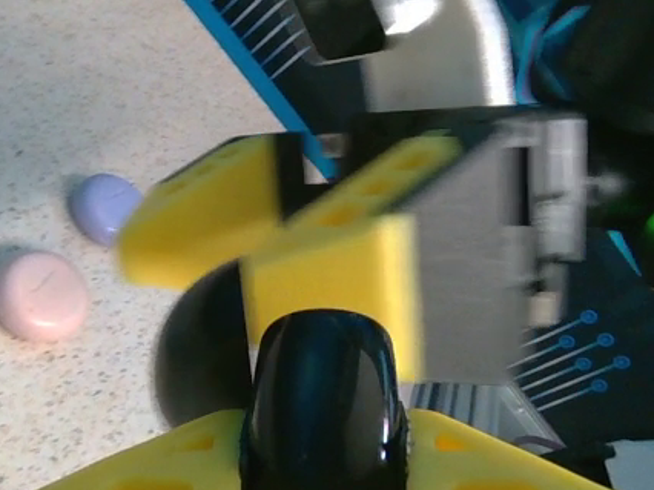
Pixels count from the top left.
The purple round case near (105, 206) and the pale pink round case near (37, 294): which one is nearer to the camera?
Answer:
pale pink round case
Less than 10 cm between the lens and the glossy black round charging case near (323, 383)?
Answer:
yes
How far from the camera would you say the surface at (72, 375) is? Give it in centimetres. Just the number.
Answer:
31.4
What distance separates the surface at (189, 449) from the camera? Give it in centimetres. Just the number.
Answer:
7.7
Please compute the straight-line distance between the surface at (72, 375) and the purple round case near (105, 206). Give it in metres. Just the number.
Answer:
0.104
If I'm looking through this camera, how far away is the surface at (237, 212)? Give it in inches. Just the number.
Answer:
7.5
